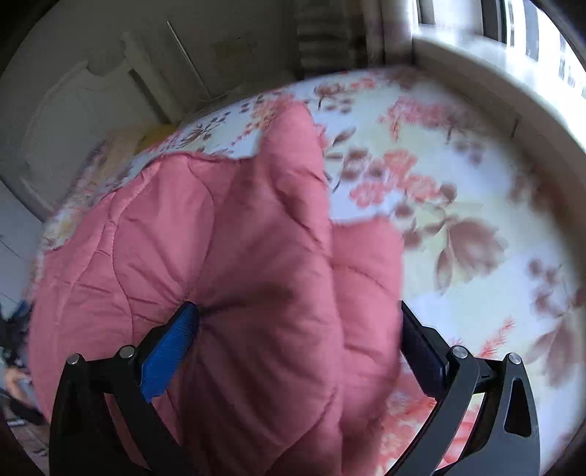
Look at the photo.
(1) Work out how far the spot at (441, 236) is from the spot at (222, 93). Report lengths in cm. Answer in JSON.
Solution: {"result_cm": 108.3}
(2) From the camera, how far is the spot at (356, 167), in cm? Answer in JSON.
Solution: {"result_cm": 19.1}
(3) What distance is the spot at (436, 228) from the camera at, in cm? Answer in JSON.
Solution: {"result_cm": 14.3}
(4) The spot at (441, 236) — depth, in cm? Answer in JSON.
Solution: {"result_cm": 13.9}
